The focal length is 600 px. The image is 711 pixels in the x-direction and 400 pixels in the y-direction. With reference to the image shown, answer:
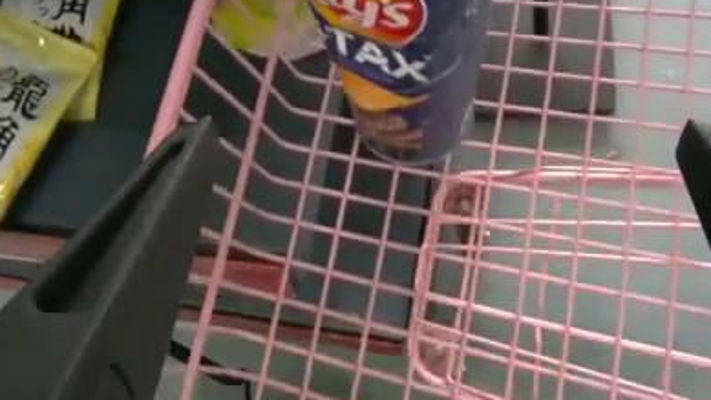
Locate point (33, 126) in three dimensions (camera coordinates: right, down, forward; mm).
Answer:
(-261, -60, 505)

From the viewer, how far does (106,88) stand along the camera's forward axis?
1.728 ft

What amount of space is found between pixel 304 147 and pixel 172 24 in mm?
189

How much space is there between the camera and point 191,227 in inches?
4.19

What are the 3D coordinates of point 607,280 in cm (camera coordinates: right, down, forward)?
(36.5, 11.7, 85.7)

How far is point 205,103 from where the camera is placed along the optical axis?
1.618 ft

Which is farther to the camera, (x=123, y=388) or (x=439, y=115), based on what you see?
(x=439, y=115)

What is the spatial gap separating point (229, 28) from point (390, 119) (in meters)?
0.25

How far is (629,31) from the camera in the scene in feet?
3.01

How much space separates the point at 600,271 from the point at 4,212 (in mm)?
730

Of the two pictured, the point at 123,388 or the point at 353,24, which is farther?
the point at 353,24

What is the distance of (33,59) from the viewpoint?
531 millimetres

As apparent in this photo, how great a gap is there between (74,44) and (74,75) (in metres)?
0.03

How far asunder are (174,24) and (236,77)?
87 mm

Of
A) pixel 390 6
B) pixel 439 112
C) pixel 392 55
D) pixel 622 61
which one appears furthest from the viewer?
pixel 622 61

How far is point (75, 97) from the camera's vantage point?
1.704 ft

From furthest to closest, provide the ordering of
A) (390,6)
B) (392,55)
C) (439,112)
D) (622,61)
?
(622,61) > (439,112) > (392,55) > (390,6)

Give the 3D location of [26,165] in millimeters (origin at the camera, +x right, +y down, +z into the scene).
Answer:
(-266, -29, 507)

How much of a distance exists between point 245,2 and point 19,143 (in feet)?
0.73

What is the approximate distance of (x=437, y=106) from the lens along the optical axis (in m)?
0.25

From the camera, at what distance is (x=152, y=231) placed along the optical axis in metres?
0.09

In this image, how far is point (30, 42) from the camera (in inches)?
21.17

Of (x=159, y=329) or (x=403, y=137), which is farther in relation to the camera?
(x=403, y=137)
